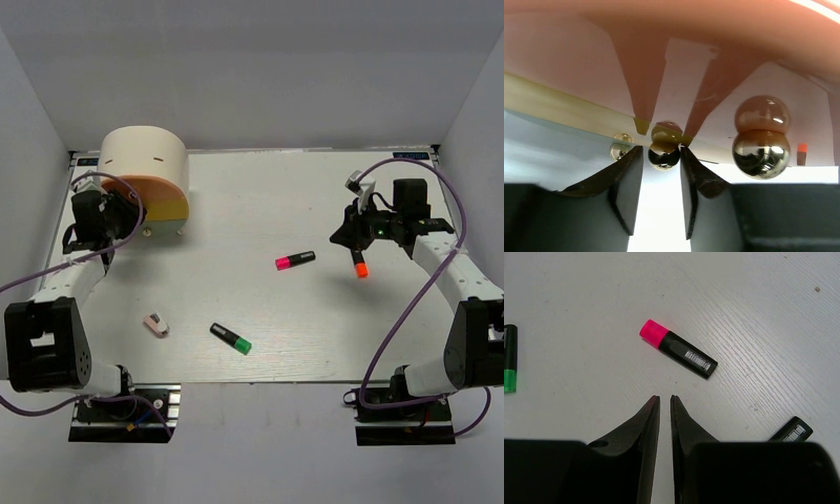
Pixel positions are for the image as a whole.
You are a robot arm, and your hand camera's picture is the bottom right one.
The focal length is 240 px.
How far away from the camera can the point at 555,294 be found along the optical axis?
0.362 m

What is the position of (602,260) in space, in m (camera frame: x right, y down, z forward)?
(-0.103, -0.176, 0.348)

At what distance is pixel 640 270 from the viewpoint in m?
0.329

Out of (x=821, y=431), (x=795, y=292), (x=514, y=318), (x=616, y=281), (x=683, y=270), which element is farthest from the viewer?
(x=514, y=318)

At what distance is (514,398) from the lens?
1.165 feet

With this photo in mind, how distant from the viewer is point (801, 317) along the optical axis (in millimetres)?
269

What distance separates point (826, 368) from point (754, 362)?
7.7 cm

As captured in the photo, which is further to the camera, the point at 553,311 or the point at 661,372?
the point at 553,311

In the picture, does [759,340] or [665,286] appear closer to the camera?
[759,340]

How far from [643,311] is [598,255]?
12.4 cm

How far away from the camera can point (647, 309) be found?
0.319 m

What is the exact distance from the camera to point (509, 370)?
349 millimetres

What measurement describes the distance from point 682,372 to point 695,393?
0.102 ft

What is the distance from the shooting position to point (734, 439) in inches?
10.63

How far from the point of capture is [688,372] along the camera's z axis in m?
0.293

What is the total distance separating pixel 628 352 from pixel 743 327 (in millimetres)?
151

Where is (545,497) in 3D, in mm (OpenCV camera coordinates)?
(-16, 15, 30)
